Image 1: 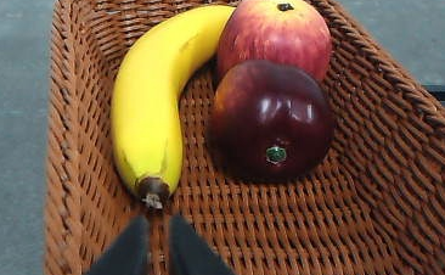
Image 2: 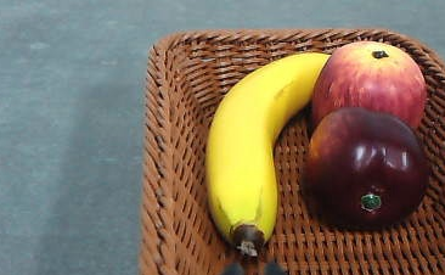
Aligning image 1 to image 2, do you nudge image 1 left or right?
right
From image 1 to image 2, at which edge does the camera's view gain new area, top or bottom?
top
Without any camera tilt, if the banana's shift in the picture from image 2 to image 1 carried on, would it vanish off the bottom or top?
top
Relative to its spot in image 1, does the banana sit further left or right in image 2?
right
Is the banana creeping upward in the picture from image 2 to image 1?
yes
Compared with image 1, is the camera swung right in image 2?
no
